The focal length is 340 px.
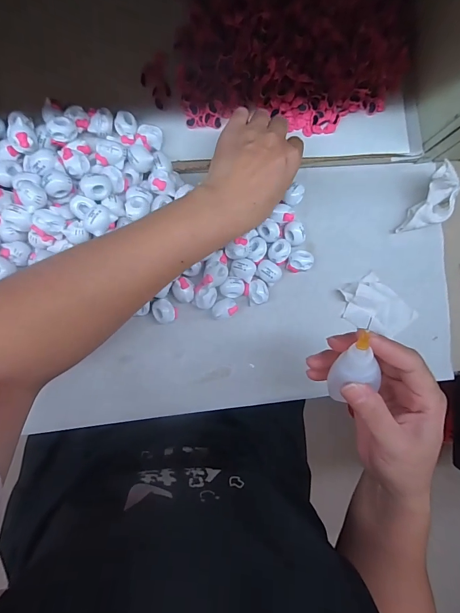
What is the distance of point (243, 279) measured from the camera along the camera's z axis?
0.35 m

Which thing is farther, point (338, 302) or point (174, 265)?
point (338, 302)

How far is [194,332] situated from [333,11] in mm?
339

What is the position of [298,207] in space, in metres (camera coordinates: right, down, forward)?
(0.073, -0.106, 0.368)

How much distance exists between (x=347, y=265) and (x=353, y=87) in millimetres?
179

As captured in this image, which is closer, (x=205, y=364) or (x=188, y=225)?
(x=188, y=225)

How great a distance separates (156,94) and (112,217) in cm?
14.2

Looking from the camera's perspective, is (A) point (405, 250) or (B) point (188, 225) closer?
(B) point (188, 225)

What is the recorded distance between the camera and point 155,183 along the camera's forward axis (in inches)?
12.13

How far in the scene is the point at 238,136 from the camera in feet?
0.89

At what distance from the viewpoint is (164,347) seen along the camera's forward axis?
0.35m

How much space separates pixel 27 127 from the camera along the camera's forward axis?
0.29m

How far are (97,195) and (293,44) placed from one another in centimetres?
23.8

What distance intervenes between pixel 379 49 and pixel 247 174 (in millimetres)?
224

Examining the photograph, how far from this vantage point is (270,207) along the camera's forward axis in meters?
0.28

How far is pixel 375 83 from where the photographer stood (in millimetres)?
349

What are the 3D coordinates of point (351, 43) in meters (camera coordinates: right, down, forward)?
(0.119, -0.259, 0.339)

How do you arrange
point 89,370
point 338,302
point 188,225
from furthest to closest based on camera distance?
point 338,302 → point 89,370 → point 188,225

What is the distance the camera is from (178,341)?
0.35 metres

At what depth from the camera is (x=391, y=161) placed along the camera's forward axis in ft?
1.22

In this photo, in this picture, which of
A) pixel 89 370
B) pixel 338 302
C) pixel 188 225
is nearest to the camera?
pixel 188 225

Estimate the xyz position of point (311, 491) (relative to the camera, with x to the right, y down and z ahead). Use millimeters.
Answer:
(123, 281, 515)

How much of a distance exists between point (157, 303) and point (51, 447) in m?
0.24
